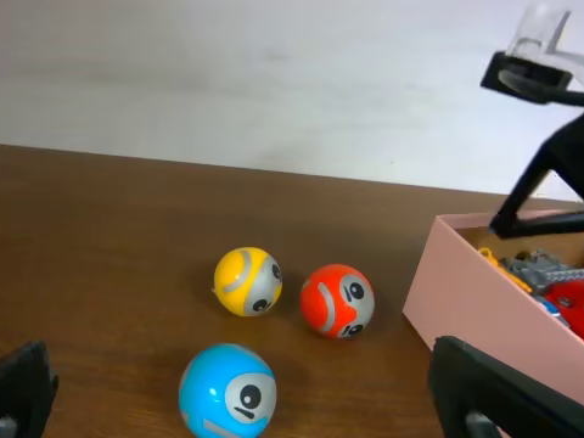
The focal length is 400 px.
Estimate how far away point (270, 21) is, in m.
0.54
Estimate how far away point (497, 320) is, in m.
0.25
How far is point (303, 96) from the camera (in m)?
0.58
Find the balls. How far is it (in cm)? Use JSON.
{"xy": [243, 419], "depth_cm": 21.6}
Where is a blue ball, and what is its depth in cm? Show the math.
Position in the image: (228, 388)
Edges: (179, 390), (276, 390)
Apparent size = 276 - 179 = 97 px
Real size: about 5.7 cm
Distance = focal length * real size / apparent size = 400 * 5.7 / 97 = 23.5 cm
